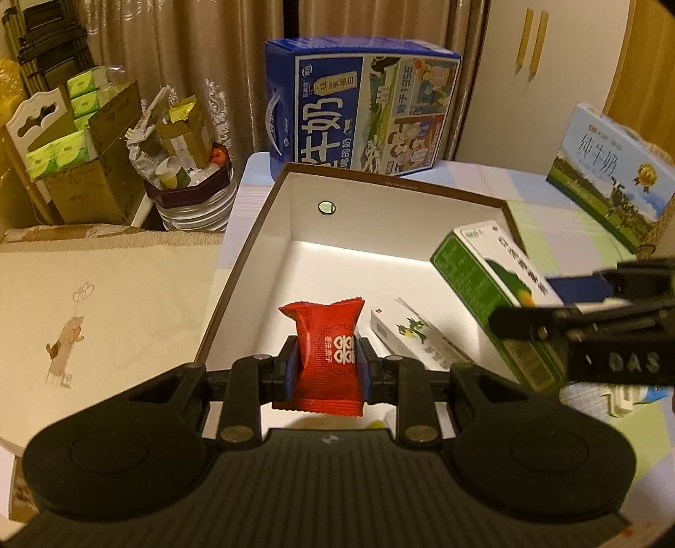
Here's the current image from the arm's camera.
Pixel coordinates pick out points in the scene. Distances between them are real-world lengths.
Please estimate how far point (68, 325) lies from point (520, 56). No need to be exact. Reply in plain English. -> 1.52m or so.
Please determine how far apart point (435, 365) and point (388, 191) are. No need to be exact. Reply in plain English. -> Somewhere around 0.18m.
Using depth, how far is point (181, 302) from point (497, 187)? No need to be exact. Reply in plain English. -> It comes to 0.69m.
Tell me the distance from the camera to point (497, 187). No need to be exact. Reply in plain English. -> 0.52m or so.
Estimate the camera's range to point (520, 56). No need to be exact. Reply in plain English. -> The camera is 0.71m from point (520, 56).
I'm checking: point (358, 256) further than 0.9m from the camera? -> nope
Report the depth value at point (181, 302). No need to be exact. Reply in plain English. -> The depth is 0.64m.
In this picture, how far from the camera is point (388, 191)? No need to be exact. Reply in plain English. -> The camera is 0.32m from point (388, 191).
